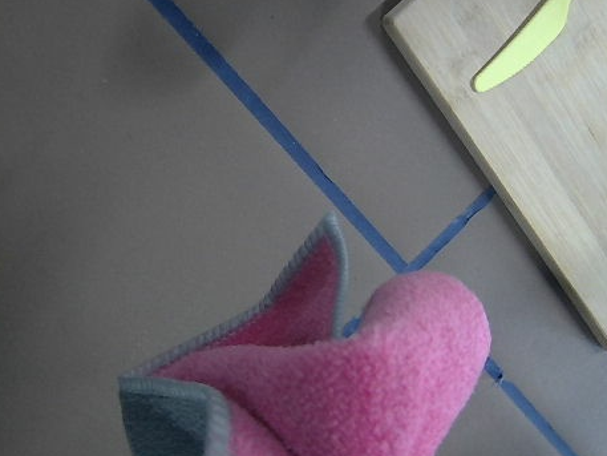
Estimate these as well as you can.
between the surface at (98, 235) and the surface at (468, 343) which is further from camera
=> the surface at (98, 235)
What's the depth to the surface at (314, 178) in metres?
=> about 0.399 metres
I want the depth gap: how far behind the surface at (583, 1) is the surface at (603, 403) in metres?
=> about 0.126 metres
Depth of the surface at (506, 89) from the viewer in metres?
=> about 0.400 metres
Range to the surface at (174, 176) in metres?
=> about 0.375 metres
